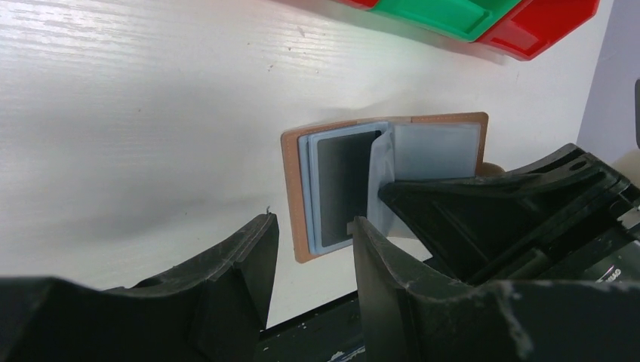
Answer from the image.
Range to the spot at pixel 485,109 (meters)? 0.375 m
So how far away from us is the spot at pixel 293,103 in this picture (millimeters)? 219 mm
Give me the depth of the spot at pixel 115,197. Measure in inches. 6.6 in
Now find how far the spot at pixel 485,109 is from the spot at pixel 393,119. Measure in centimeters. 16.0 cm
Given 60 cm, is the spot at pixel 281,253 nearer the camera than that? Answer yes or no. yes
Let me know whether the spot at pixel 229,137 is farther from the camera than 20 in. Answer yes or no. no
